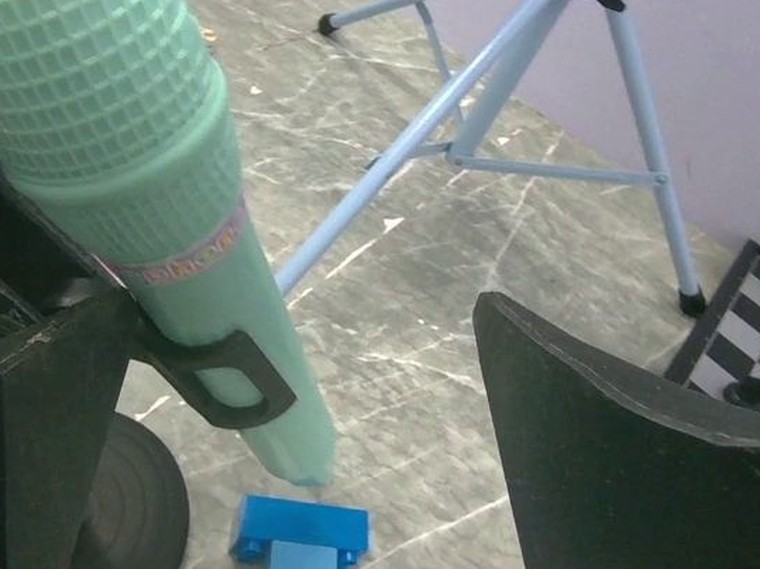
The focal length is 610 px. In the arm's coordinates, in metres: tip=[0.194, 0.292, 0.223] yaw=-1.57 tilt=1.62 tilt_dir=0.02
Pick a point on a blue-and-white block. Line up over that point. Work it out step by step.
Blue-and-white block: at (289, 533)
Where the gripper would land: (278, 358)
Error right in the image: about 0.039 m
Error up in the image: about 0.003 m
Image right, in the arm's axes = (cos(yaw), sin(yaw)) = (cos(-1.57), sin(-1.57)) = (0.001, -1.000)
Image up, in the arm's axes = (-sin(yaw), cos(yaw)) = (1.000, 0.001)
Move = error right * image right + error up * image up = 0.039 * (0.001, -1.000) + 0.003 * (1.000, 0.001) = (0.003, -0.039) m
Goal = tip + move = (0.194, 0.292) + (0.003, -0.039) = (0.197, 0.253) m
Length of the move = sqrt(0.003^2 + (-0.039)^2) = 0.039 m
Already lined up (within 0.02 m)? 0.039 >= 0.02, so no
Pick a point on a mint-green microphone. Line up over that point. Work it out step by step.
Mint-green microphone: at (82, 69)
Where the gripper would land: (278, 358)
Error right in the image: about -0.048 m
Error up in the image: about -0.007 m, after correcting for the viewing angle (in raw pixels, the point is above the landing spot)
Image right, in the arm's axes = (cos(yaw), sin(yaw)) = (cos(-1.57), sin(-1.57)) = (0.001, -1.000)
Image up, in the arm's axes = (-sin(yaw), cos(yaw)) = (1.000, 0.001)
Move = error right * image right + error up * image up = -0.048 * (0.001, -1.000) + (-0.007) * (1.000, 0.001) = (-0.007, 0.048) m
Goal = tip + move = (0.194, 0.292) + (-0.007, 0.048) = (0.187, 0.340) m
Length of the move = sqrt((-0.007)^2 + 0.048^2) = 0.049 m
Already lined up (within 0.02 m)? 0.049 >= 0.02, so no
